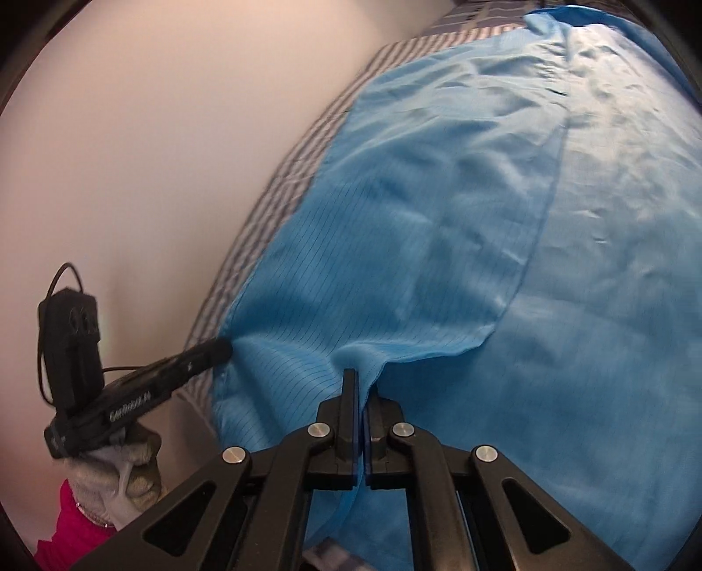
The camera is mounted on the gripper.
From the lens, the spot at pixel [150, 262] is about 27.2 cm away.
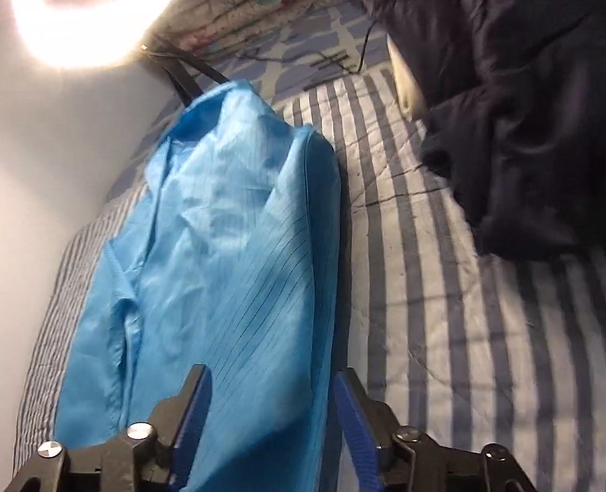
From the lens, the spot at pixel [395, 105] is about 27.6 cm away.
